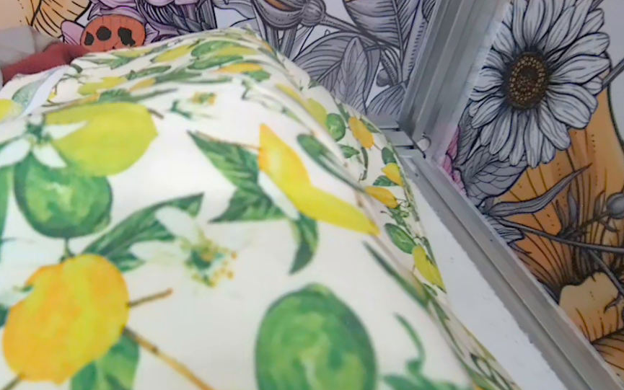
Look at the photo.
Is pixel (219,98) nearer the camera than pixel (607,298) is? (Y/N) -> Y.
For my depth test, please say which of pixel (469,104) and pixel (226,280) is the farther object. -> pixel (469,104)
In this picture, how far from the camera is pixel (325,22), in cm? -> 45.2
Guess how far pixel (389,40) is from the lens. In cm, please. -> 48.2
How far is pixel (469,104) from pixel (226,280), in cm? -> 44.5
